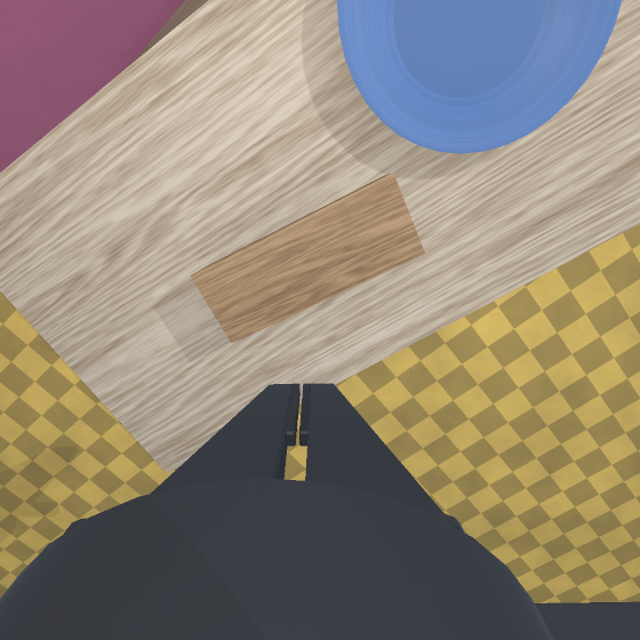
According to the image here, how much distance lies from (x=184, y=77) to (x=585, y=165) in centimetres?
28.5

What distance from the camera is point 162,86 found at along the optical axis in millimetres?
247

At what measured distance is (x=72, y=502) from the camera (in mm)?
374

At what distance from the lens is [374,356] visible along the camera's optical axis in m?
0.309

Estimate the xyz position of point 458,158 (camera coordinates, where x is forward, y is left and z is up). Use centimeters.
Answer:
(25.7, -9.9, 11.5)

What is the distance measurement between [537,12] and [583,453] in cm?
35.4

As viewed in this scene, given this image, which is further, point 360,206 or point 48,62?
point 48,62

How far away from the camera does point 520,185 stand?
262 mm

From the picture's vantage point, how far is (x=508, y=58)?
9.20 inches

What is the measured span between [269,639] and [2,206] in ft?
1.197

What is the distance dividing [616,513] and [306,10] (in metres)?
0.512

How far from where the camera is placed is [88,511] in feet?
1.240

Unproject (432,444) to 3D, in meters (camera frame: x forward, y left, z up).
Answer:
(0.340, -0.106, -0.116)

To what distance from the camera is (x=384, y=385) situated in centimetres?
32.1

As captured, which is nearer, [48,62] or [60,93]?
[48,62]

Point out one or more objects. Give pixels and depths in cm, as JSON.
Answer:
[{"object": "plate", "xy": [471, 64], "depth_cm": 23.5}, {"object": "block", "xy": [311, 260], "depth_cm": 24.1}]

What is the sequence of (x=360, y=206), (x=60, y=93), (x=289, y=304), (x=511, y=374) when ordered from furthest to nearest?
(x=60, y=93) → (x=511, y=374) → (x=289, y=304) → (x=360, y=206)

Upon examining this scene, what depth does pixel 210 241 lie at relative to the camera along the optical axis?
0.281 meters
